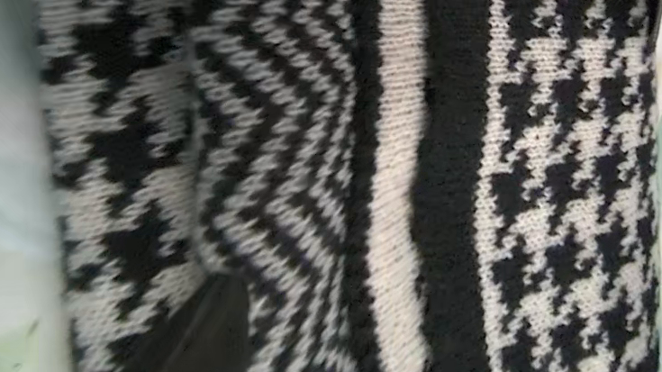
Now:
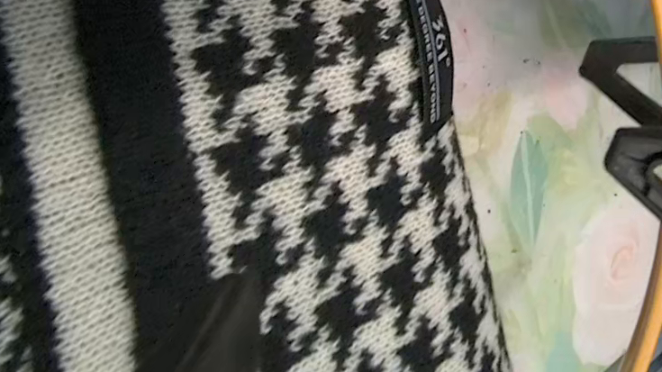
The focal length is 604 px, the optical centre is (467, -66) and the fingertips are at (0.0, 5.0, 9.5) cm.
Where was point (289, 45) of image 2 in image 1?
out of view
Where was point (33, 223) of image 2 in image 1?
[377, 4]
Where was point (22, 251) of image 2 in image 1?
[365, 26]
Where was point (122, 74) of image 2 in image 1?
out of view
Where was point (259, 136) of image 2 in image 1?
out of view
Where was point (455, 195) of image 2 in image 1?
[654, 117]
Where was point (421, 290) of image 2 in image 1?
[621, 189]
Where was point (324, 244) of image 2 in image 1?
[563, 112]
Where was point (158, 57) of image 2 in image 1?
out of view
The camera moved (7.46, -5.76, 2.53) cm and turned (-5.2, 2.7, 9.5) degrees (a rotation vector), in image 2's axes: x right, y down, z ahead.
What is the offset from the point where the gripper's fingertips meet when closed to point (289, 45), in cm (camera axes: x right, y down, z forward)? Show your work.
Match in image 1: out of view, so can't triangulate
Depth by eye ≈ 17.9 cm
Right of the camera ≈ -5.3 cm
Down from the camera ≈ 3.1 cm
From the fingertips = (right, down, depth) − fingertips = (-5.3, 3.1, 17.9) − (0.0, 5.0, 9.5) = (-5.3, -1.9, 8.4) cm
Between the fingers? no
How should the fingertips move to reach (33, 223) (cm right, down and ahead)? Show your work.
Match in image 1: (377, 4)
Lens distortion: small
Corrected for the turn = (377, 4) rotated by (5.2, -2.7, -9.5) degrees = (357, -34)
Disparity in x = 357 − 33 = 324 px
Pixels from centre = 357 − 467 = -110 px
Depth = (focal length × move right − pixels from centre × move ahead) / disparity = (604 × 7.46 − (-110) × 2.53) / 324 = (4505.84 − (-278.3)) / 324 = 4784.14 / 324 = 14.8 cm
Right of the camera ≈ -10.6 cm
Down from the camera ≈ 6.6 cm
From the fingertips = (right, down, depth) − fingertips = (-10.6, 6.6, 14.8) − (0.0, 5.0, 9.5) = (-10.6, 1.6, 5.3) cm
Between the fingers? no
